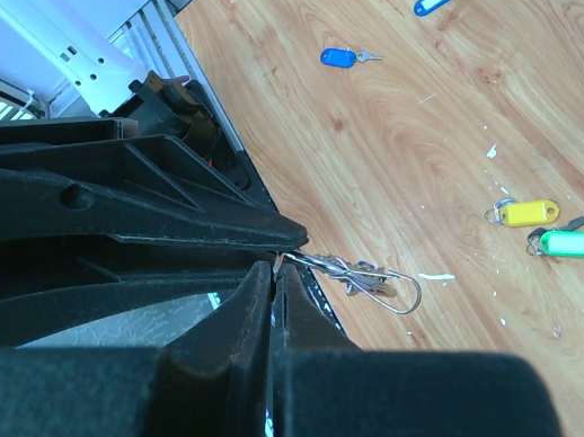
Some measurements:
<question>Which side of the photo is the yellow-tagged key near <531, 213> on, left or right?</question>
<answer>Right.</answer>
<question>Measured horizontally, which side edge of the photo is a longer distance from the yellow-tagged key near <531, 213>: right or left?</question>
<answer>Left.</answer>
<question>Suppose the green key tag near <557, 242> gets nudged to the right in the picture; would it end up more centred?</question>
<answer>No.</answer>
